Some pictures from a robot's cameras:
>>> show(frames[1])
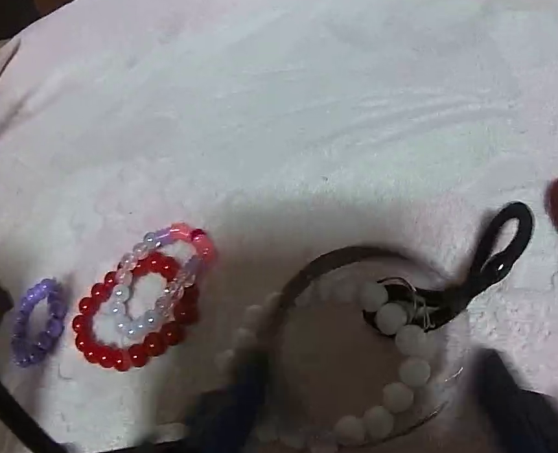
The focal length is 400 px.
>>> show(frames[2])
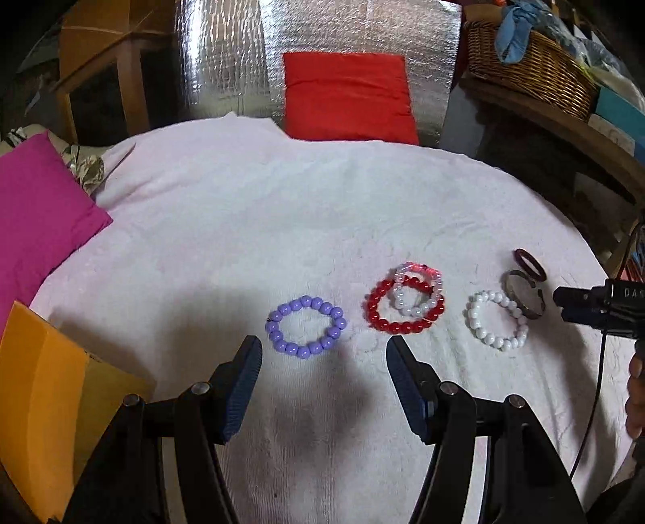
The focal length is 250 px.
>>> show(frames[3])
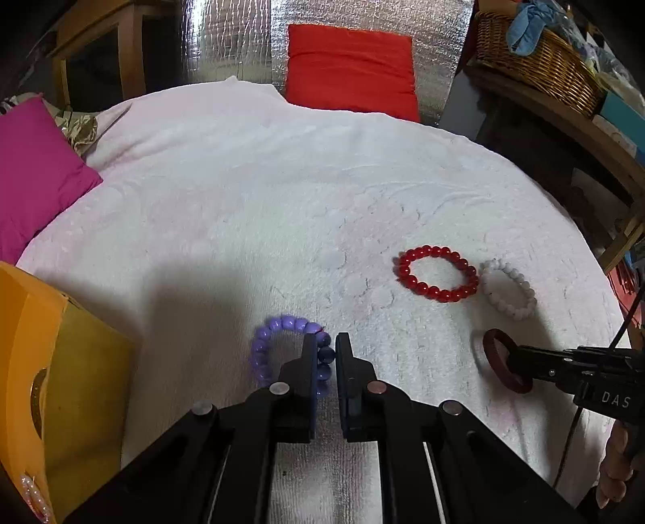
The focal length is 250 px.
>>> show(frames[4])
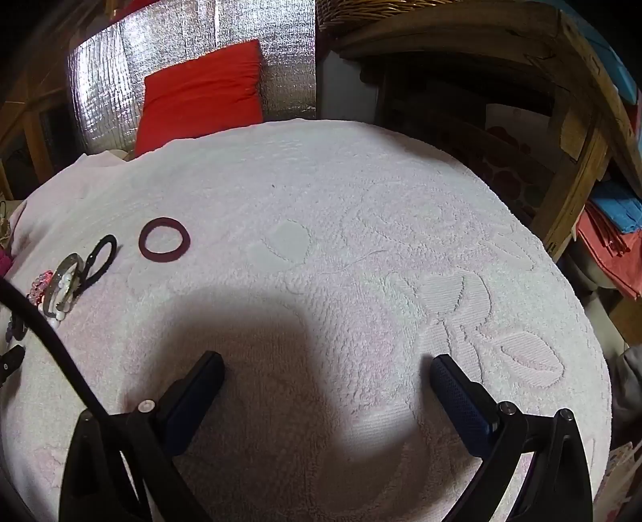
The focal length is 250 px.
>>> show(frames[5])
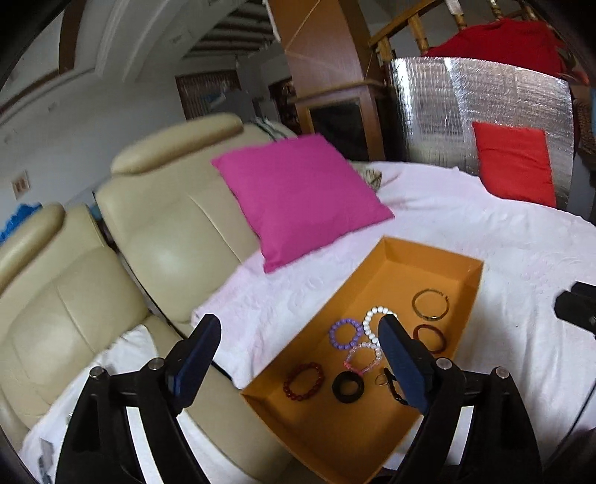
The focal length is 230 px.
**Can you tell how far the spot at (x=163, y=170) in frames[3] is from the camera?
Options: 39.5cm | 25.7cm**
25.7cm

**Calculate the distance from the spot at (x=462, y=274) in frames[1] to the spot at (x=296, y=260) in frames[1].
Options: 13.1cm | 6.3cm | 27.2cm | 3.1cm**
6.3cm

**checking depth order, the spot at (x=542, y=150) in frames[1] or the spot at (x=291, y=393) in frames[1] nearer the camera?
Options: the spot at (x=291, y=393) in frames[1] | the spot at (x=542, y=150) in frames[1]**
the spot at (x=291, y=393) in frames[1]

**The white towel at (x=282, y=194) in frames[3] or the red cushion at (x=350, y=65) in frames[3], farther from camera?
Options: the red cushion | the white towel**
the red cushion

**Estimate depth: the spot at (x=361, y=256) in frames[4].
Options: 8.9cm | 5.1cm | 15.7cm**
15.7cm

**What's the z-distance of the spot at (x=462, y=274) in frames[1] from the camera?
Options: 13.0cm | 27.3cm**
13.0cm

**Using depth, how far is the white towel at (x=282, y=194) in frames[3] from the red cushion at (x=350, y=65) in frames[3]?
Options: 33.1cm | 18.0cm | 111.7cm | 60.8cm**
60.8cm

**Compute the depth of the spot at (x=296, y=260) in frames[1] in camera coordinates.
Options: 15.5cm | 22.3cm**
15.5cm

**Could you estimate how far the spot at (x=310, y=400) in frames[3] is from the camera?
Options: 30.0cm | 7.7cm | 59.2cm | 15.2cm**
7.7cm

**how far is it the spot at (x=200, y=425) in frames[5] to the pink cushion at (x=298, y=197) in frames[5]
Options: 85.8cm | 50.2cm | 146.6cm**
50.2cm

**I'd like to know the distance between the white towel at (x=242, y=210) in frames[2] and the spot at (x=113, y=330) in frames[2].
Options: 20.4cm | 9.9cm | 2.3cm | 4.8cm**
20.4cm

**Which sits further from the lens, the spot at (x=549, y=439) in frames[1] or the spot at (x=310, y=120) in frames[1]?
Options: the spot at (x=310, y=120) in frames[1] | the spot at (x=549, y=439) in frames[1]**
the spot at (x=310, y=120) in frames[1]

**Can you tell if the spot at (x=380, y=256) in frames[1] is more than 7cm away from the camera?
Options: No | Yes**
Yes

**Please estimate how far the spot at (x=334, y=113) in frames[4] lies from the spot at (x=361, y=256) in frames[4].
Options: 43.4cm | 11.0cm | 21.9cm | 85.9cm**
85.9cm

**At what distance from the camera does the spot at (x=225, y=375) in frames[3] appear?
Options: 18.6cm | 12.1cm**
12.1cm

